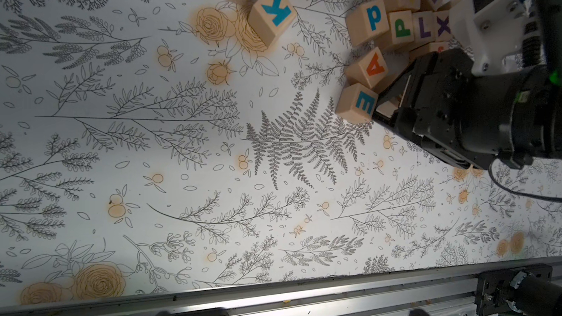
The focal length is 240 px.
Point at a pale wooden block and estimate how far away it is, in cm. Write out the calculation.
Position in the image: (356, 105)
Edges: (339, 98), (373, 109)
Size in pixels = √((373 - 339)² + (109 - 98)²) = 36 px
Actual size ≈ 3.8 cm
Depth = focal length · actual size / size in pixels = 240 · 3.8 / 36 = 25.3 cm
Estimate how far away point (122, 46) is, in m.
0.20
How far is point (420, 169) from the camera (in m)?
0.33
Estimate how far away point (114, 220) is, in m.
0.21
